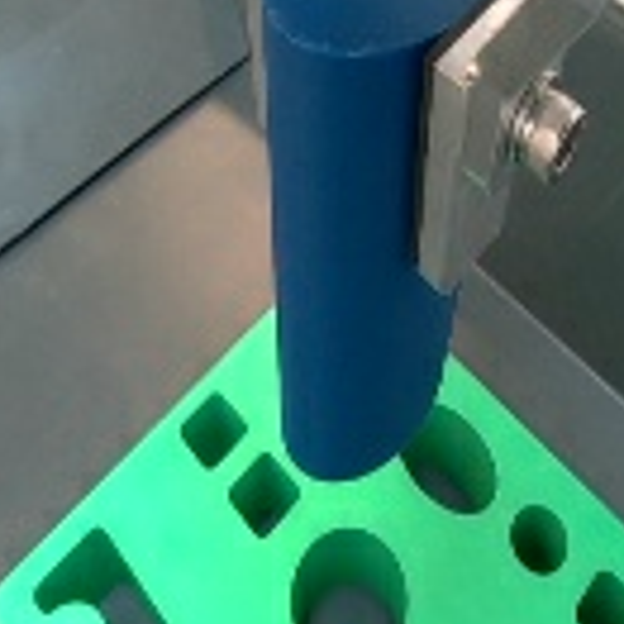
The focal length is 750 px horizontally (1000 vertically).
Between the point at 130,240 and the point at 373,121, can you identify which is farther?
the point at 130,240

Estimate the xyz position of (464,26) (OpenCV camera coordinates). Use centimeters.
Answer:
(2.3, -3.2, 10.9)

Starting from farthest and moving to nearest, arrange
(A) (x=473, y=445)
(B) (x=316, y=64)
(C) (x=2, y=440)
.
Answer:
(C) (x=2, y=440), (A) (x=473, y=445), (B) (x=316, y=64)

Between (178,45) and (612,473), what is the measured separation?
0.378 meters

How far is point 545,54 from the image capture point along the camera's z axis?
4.22 inches

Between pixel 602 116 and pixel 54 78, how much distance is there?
0.357 metres

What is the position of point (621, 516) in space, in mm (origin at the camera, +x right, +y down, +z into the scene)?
(169, 84, 398)

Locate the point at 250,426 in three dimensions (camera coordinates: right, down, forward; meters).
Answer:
(-0.031, 0.043, 0.378)

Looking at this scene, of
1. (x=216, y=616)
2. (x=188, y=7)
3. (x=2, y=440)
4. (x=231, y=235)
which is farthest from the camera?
(x=188, y=7)

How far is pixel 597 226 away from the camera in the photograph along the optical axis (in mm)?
408

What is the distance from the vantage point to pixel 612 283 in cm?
41.3

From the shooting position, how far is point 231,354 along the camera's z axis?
1.309 feet

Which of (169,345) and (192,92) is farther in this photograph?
(192,92)

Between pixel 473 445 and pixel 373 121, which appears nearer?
pixel 373 121

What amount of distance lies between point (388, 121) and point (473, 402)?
279 mm

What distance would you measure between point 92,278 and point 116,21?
14.6 cm

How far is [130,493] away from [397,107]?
0.933 feet

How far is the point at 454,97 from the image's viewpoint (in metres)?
0.106

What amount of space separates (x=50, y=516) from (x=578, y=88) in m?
0.337

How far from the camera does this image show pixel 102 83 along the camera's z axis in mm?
534

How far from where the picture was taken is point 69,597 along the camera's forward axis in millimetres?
364

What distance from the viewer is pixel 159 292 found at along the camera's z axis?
1.592 ft

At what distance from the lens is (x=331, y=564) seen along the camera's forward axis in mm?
370
